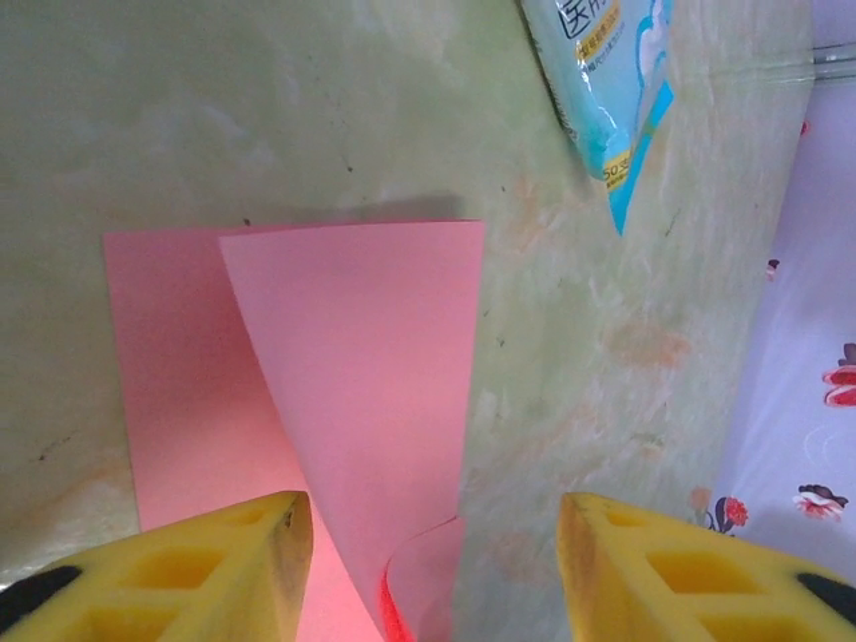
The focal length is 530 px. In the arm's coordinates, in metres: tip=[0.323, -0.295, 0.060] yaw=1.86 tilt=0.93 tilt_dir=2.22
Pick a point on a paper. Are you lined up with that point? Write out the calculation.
Paper: at (211, 448)
Where the gripper would land if lowered vertically: (293, 423)
Offset right in the picture ≈ -0.018 m
Offset up in the picture ≈ -0.001 m
Picture right, in the arm's axes = (cos(yaw), sin(yaw)) = (cos(1.86), sin(1.86)) = (-0.285, 0.958)
Picture up, in the arm's axes = (-sin(yaw), cos(yaw)) = (-0.958, -0.285)
Move = offset right * picture right + offset up * picture up = -0.018 * (-0.285, 0.958) + (-0.001) * (-0.958, -0.285) = (0.006, -0.017) m
New position = tip + move = (0.323, -0.295) + (0.006, -0.017) = (0.329, -0.312) m
Distance to move = sqrt(0.006^2 + (-0.017)^2) = 0.018 m
Lined up (within 0.02 m)? 0.018 < 0.02, so yes
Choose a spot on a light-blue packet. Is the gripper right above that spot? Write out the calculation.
Light-blue packet: at (602, 50)
Where the gripper would land if lowered vertically: (293, 423)
Offset right in the picture ≈ 0.107 m
Offset up in the picture ≈ 0.097 m
Picture right, in the arm's axes = (cos(yaw), sin(yaw)) = (cos(1.86), sin(1.86)) = (-0.285, 0.958)
Picture up, in the arm's axes = (-sin(yaw), cos(yaw)) = (-0.958, -0.285)
Move = offset right * picture right + offset up * picture up = 0.107 * (-0.285, 0.958) + 0.097 * (-0.958, -0.285) = (-0.123, 0.075) m
New position = tip + move = (0.323, -0.295) + (-0.123, 0.075) = (0.200, -0.220) m
Distance to move = sqrt((-0.123)^2 + 0.075^2) = 0.144 m
Lined up (within 0.02 m)? 0.144 >= 0.02, so no
